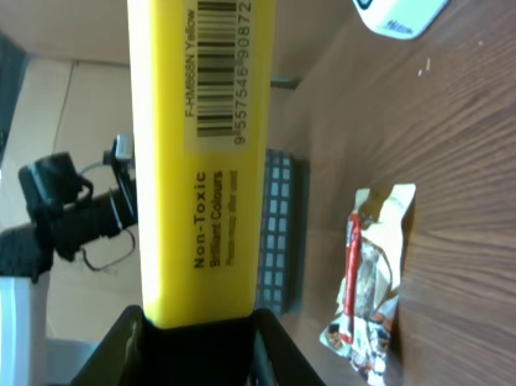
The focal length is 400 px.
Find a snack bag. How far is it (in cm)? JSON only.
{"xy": [354, 336], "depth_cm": 46.0}
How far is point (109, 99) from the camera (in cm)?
116.7
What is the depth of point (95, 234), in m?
0.525
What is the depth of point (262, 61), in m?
0.072
